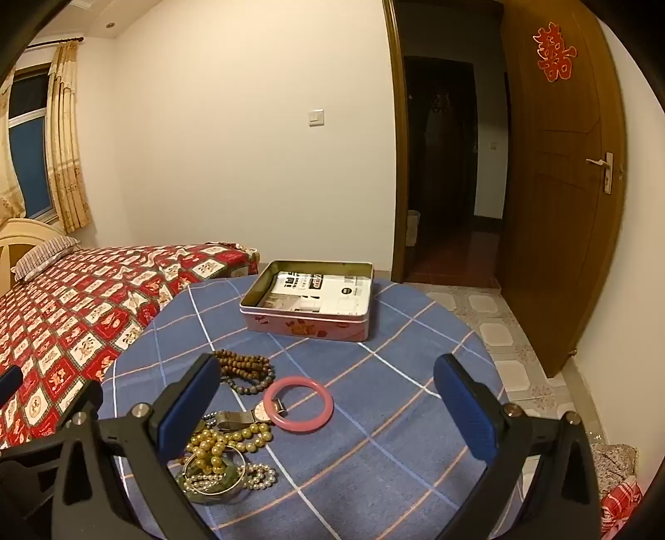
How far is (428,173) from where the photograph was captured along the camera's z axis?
101.10 inches

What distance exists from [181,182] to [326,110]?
45.08 inches

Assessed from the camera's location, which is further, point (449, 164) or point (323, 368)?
point (449, 164)

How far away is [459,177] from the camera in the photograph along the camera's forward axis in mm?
2491

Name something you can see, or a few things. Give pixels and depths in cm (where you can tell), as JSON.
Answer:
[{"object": "open wooden door", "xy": [561, 187]}, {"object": "pink ring bangle", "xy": [299, 403]}, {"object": "blue checked cloth", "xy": [374, 416], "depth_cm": 24.6}, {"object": "open pink tin box", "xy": [310, 305]}, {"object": "wristwatch", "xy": [260, 413], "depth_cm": 25.1}]

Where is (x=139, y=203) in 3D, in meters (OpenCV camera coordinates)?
(-1.619, -0.700, 1.713)

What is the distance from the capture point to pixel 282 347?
355 millimetres

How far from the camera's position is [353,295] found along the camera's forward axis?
44.4 centimetres

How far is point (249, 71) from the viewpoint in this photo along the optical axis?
1.091 metres

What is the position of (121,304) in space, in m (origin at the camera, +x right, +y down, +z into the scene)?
(-0.472, 0.049, 0.454)

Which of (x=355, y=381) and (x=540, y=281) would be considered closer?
(x=355, y=381)

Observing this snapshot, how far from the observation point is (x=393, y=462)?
19.3 cm

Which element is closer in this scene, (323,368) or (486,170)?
(323,368)

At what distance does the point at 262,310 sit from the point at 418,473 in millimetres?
294

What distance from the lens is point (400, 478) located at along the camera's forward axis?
0.177m

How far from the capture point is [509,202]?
51.31 inches

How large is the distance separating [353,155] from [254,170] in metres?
0.612

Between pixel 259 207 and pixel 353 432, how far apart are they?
5.000 ft
